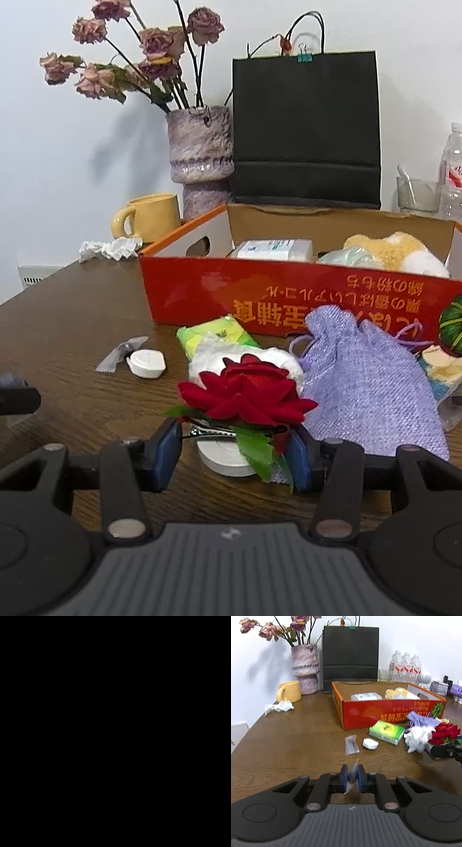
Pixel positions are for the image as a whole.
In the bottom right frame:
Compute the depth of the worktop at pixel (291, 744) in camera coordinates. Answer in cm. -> 27.0 cm.
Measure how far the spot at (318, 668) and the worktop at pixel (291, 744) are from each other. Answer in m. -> 0.444 m.
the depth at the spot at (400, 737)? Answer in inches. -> 10.2 in.
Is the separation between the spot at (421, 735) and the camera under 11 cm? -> No.
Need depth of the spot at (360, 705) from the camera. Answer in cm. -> 28.0 cm.
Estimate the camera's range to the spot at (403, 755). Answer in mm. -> 232 mm.
